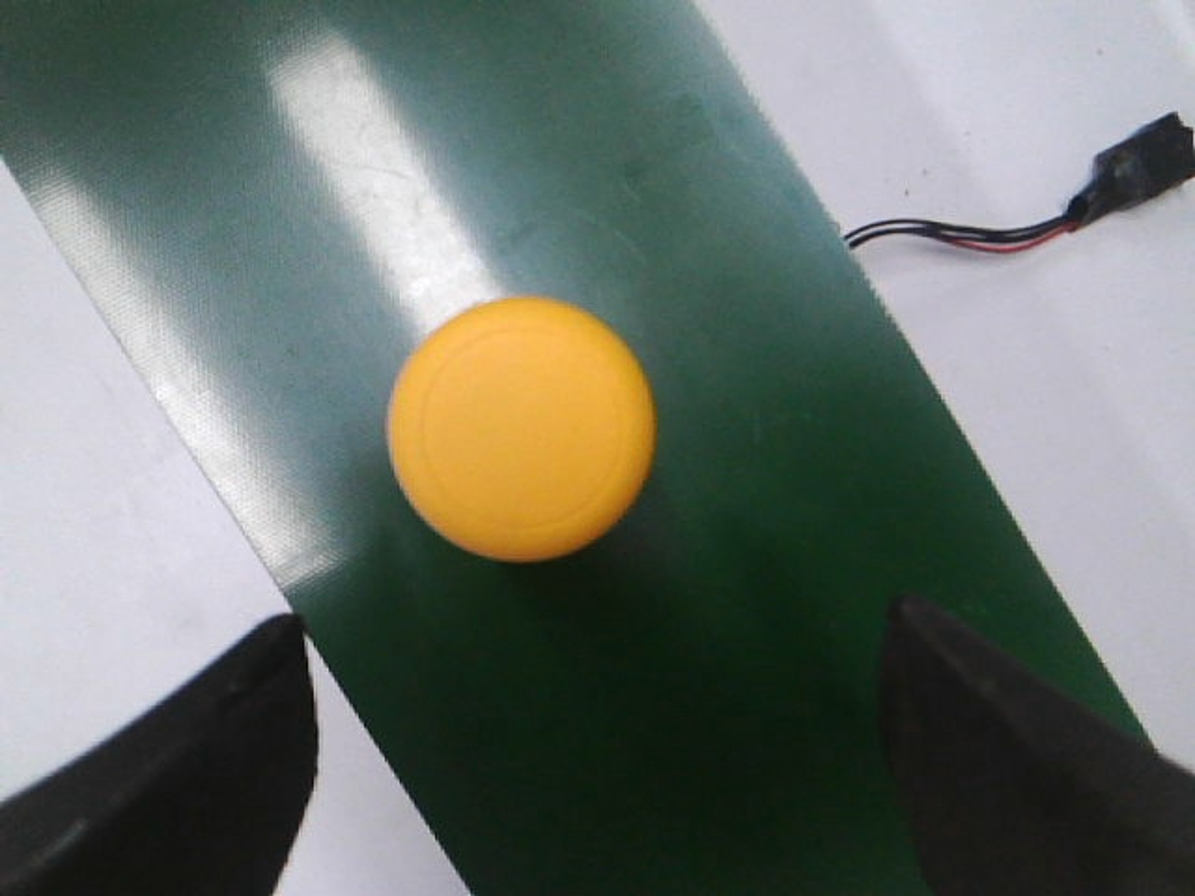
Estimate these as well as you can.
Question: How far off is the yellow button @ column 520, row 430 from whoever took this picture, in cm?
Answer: 12.0 centimeters.

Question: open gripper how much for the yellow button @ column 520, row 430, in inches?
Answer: 1.4 inches.

